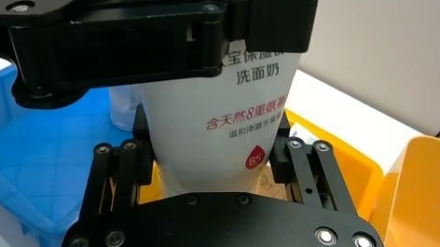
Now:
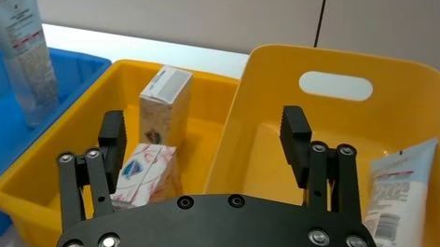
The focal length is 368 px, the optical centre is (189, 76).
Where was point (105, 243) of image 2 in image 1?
on the gripper
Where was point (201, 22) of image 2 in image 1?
[333, 52]
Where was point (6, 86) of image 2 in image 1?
hidden
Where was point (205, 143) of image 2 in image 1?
hidden
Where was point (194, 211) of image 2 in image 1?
on the gripper
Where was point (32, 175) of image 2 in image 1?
hidden
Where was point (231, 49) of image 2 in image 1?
[355, 91]
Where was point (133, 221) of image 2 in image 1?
on the gripper
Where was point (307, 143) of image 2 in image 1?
on the gripper
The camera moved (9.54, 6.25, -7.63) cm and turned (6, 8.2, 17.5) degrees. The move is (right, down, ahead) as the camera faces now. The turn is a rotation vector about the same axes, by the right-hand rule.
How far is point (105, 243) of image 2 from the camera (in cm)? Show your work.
Same point in image 1: it moves with the camera, so can't triangulate
Depth by eye ≈ 10.9 cm
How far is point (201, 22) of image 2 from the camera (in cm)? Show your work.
Same point in image 1: (333, 52)
Lens distortion: small
Corrected for the turn = (333, 52) rotated by (-6, -8.2, -17.5) degrees = (268, 58)
Disparity in x = 268 − 201 = 67 px
Pixels from centre = 268 − 189 = 79 px
Depth = (focal length × move right − pixels from centre × move ahead) ÷ disparity = (368 × 9.54 − 79 × (-7.63)) ÷ 67 = (3510.72 − (-602.77)) ÷ 67 = 4113.49 ÷ 67 = 61.4 cm
